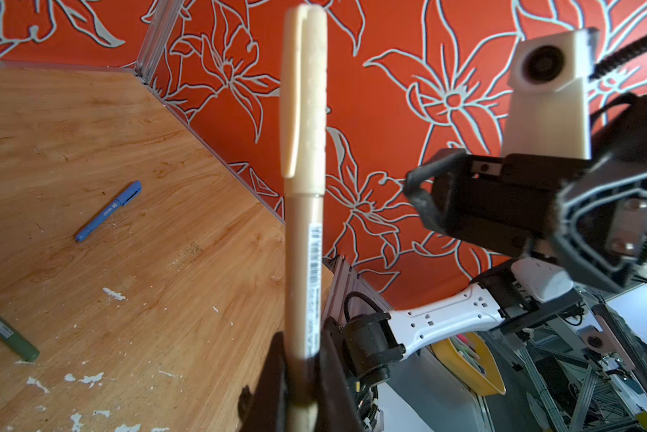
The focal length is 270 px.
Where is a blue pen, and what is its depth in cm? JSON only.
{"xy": [126, 196], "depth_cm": 43.8}
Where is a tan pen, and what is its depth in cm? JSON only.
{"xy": [304, 55], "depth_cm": 7.6}
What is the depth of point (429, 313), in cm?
41.4
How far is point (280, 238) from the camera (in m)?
0.64
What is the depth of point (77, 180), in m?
0.41
